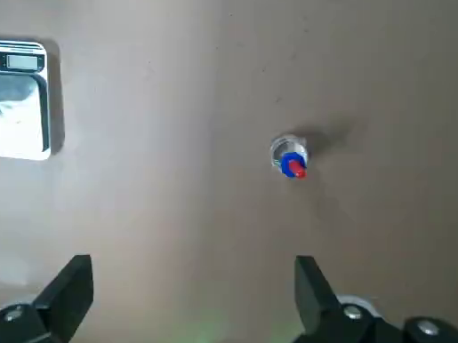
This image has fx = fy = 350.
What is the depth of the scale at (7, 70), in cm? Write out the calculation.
Physical size ≈ 20.1 cm
Opposite edges: (6, 40), (9, 156)
Size in pixels = √((9 - 6)² + (156 - 40)²) = 116 px
Depth = focal length × physical size / size in pixels = 350 × 20.1 / 116 = 60.6 cm
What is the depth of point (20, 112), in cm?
58.3
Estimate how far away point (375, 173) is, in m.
0.575
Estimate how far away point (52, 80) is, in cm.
59.6
